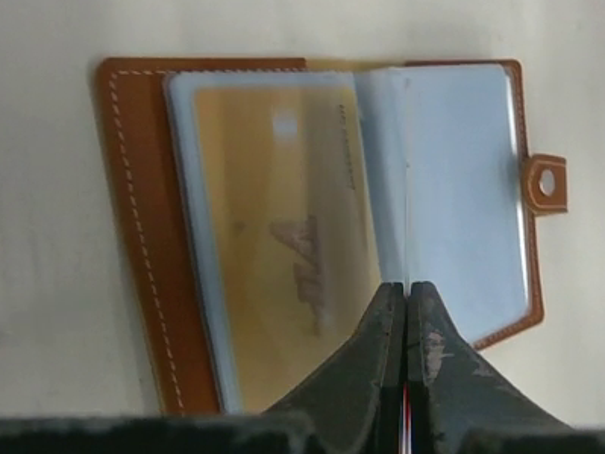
**Question:** Checking: how far is the surface at (15, 348) from the surface at (340, 214)? I need it in mm.
**Answer:** 86 mm

**Question:** Report the point-to-point distance between the surface at (598, 35) and the surface at (193, 310). I need it in mm.
**Answer:** 266 mm

**Question:** How far does the camera sit from the surface at (193, 310)? I need it in mm.
**Answer:** 163 mm

